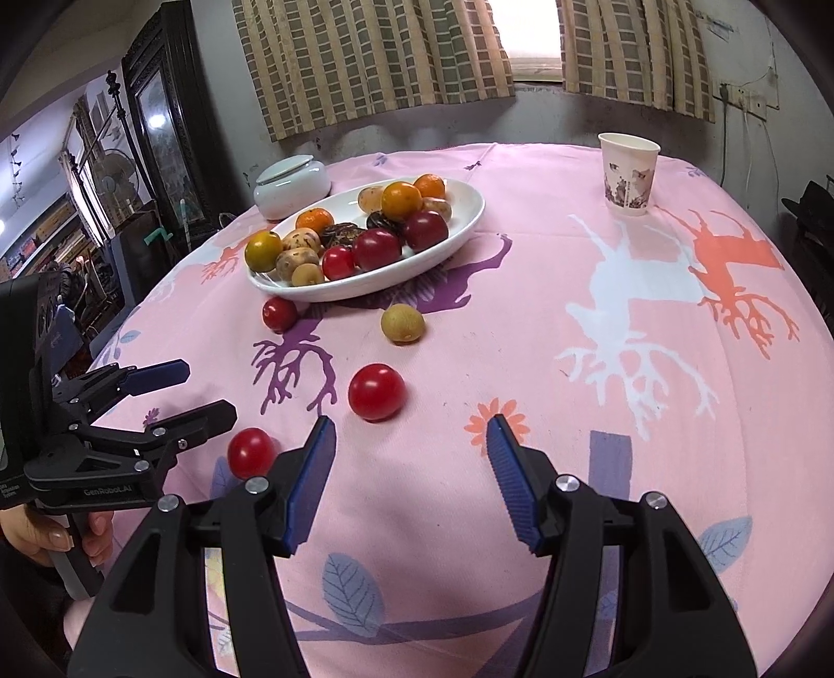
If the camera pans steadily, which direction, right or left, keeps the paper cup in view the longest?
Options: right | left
right
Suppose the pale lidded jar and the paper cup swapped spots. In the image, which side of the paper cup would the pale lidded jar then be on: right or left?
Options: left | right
right
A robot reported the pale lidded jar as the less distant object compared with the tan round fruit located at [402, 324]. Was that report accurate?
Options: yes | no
no
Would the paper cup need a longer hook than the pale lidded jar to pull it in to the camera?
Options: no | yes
no
